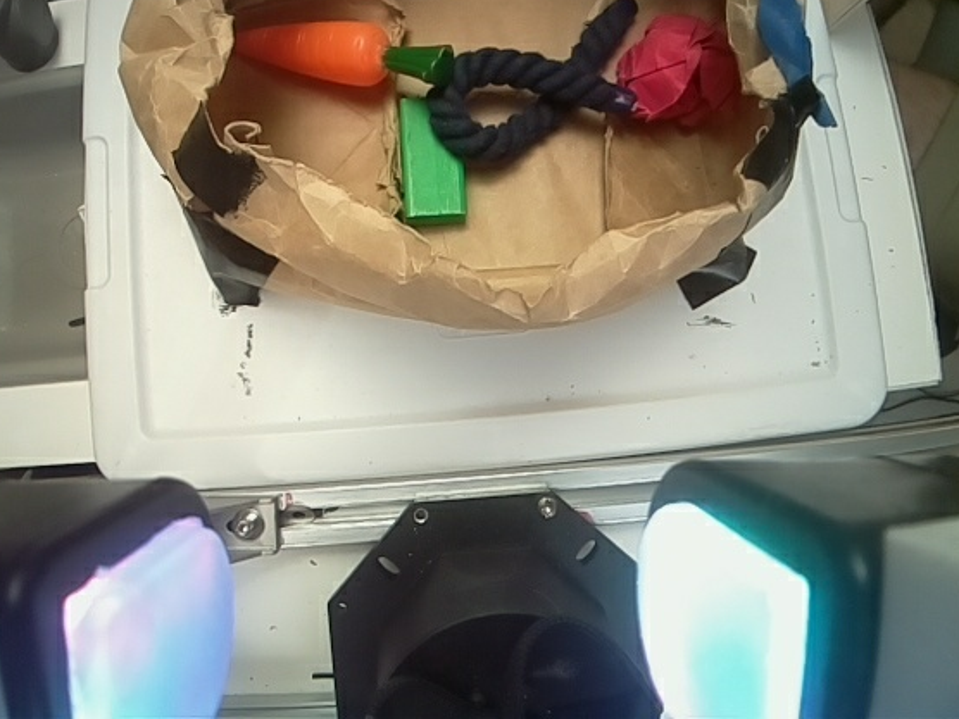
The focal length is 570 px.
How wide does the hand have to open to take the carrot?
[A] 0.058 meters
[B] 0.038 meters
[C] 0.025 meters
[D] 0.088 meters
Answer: [C]
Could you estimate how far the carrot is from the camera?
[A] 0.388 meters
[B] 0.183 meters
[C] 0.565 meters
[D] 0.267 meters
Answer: [D]
